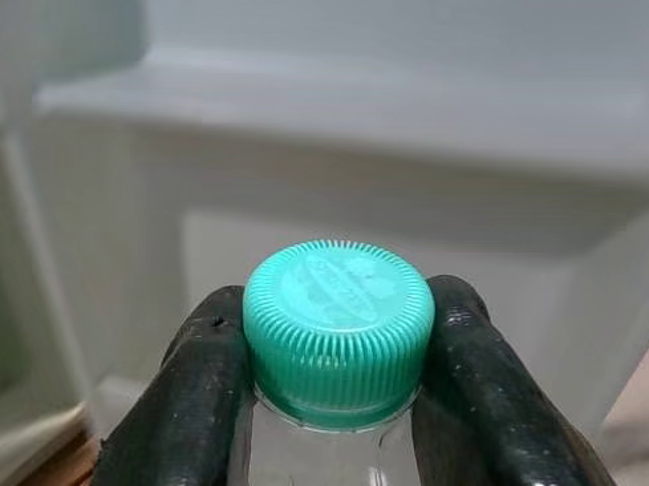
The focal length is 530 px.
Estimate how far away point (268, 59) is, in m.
0.268
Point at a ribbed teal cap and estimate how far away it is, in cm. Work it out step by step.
Location: (337, 314)
Edges: (246, 335), (428, 335)
Apparent size = 428 − 246 = 182 px
Actual size ≈ 2.8 cm
Distance from the camera = focal length × actual size ÷ apparent size = 530 × 2.8 ÷ 182 = 8.2 cm
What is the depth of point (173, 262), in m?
0.371
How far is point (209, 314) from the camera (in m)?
0.089
